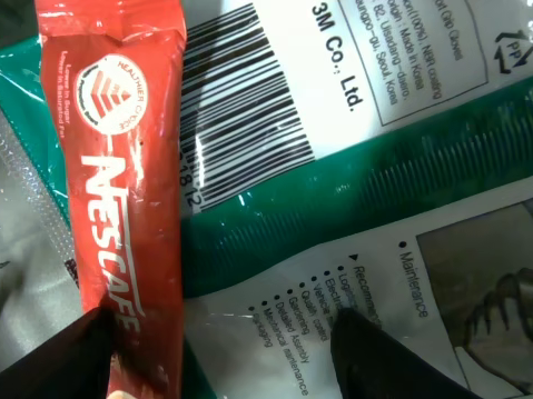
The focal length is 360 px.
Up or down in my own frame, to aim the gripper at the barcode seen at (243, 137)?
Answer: Up
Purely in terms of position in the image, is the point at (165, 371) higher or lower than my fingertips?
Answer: Lower
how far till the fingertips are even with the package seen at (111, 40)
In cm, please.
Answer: 0.9 cm
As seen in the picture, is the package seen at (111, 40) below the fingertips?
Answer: No
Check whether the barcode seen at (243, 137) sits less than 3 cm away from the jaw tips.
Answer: No
